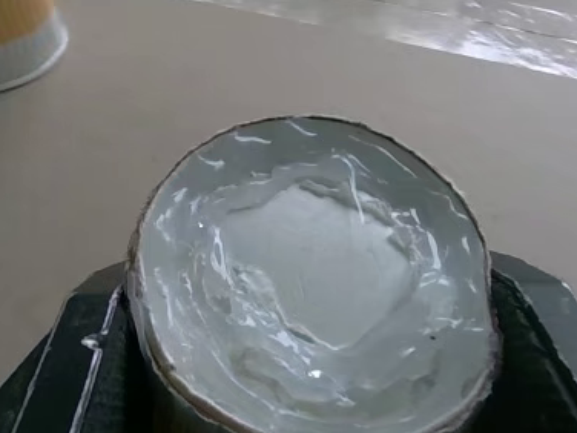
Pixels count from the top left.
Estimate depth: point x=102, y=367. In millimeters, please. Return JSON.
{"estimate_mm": 68}
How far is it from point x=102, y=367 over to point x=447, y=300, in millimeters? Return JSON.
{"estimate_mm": 45}
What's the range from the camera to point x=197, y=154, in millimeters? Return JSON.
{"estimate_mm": 89}
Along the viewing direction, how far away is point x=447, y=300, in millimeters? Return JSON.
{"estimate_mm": 82}
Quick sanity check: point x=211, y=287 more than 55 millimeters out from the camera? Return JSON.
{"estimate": true}
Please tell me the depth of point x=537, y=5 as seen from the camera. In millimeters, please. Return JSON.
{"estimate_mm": 304}
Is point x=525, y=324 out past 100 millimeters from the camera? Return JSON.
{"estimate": false}
